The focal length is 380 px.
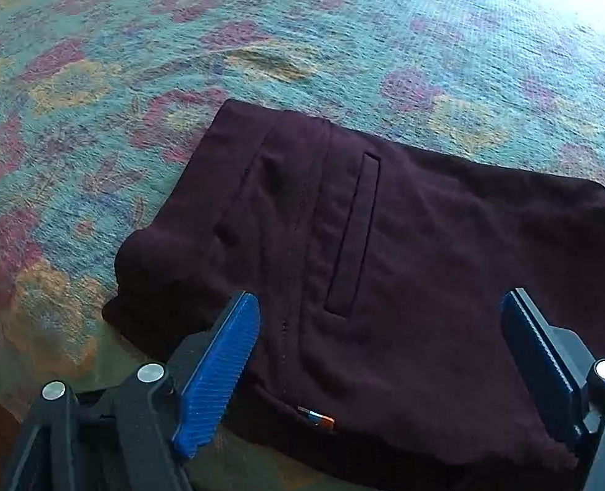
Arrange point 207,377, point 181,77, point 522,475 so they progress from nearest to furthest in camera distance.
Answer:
point 207,377 < point 522,475 < point 181,77

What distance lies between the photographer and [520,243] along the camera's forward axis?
0.750 ft

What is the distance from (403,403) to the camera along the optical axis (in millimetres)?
161

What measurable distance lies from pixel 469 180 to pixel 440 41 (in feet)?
0.755

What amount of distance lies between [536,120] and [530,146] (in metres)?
0.055

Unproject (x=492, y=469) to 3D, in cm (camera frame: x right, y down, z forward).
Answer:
(8.6, 11.6, 14.7)

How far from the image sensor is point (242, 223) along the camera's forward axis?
0.635 ft

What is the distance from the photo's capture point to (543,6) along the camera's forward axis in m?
0.549

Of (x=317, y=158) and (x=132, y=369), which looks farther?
(x=317, y=158)

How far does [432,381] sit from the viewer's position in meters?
0.174

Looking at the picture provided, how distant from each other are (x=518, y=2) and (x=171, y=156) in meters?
0.691

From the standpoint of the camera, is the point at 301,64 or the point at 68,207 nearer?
the point at 68,207

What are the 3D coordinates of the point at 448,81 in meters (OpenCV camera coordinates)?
(0.142, -0.163, 0.330)

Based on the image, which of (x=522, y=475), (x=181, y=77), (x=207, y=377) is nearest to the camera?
(x=207, y=377)

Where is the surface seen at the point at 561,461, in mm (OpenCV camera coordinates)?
(128, 124, 143)

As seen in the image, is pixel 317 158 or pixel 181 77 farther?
pixel 181 77

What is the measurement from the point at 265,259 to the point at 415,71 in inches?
10.10

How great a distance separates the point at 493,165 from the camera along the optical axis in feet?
0.839

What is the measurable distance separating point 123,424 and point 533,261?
25.1 centimetres

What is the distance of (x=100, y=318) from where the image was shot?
0.607 ft

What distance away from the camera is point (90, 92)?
261 mm

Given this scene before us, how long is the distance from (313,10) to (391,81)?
0.479 feet

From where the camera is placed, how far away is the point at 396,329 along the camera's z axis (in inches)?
7.38
